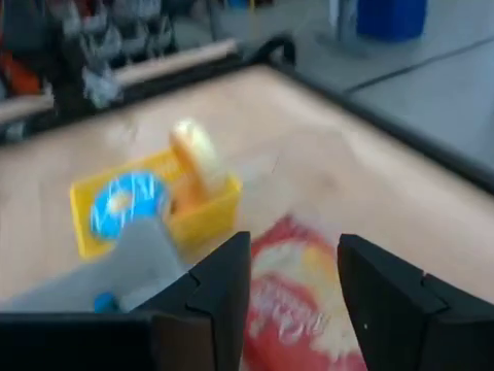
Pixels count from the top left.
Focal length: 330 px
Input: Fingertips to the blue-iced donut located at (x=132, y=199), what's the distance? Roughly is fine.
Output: Looks like 25 centimeters.
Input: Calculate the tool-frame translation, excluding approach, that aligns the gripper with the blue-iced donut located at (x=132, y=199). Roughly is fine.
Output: Move the gripper 13 centimeters to the left and 7 centimeters down.
